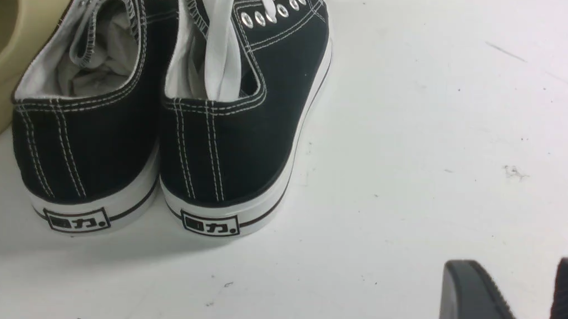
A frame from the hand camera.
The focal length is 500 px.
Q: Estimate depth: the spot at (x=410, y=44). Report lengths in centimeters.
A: Close to 42.4 centimeters.
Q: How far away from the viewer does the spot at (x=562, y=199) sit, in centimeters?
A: Close to 29.1 centimeters.
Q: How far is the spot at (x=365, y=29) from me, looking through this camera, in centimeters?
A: Roughly 44.2 centimeters from the viewpoint.
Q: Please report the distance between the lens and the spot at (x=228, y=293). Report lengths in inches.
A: 9.7 inches, roughly.
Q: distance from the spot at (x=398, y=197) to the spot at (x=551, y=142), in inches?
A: I'd say 4.7 inches.
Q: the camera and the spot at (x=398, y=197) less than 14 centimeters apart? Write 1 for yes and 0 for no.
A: 0
